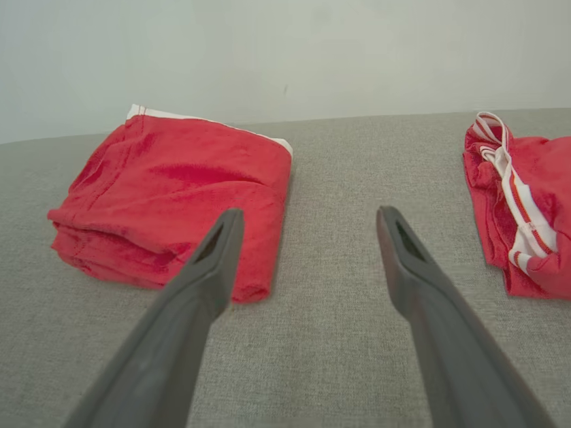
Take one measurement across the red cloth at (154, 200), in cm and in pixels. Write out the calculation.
Actual span ~ 15.8 cm
Opposite edges: (70, 187), (282, 220)
Span in the image = sqrt((282 - 70)**2 + (220 - 187)**2) = 215 px
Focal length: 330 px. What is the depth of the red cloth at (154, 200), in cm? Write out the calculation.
Distance from the camera = focal length * actual span / span in the image = 330 * 15.8 / 215 = 24.3 cm
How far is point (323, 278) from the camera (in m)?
0.219
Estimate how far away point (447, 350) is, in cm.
6.6
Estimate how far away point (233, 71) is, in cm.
59.8
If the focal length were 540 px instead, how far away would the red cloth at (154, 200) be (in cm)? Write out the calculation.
Distance from the camera = focal length * actual span / span in the image = 540 * 15.8 / 215 = 39.7 cm
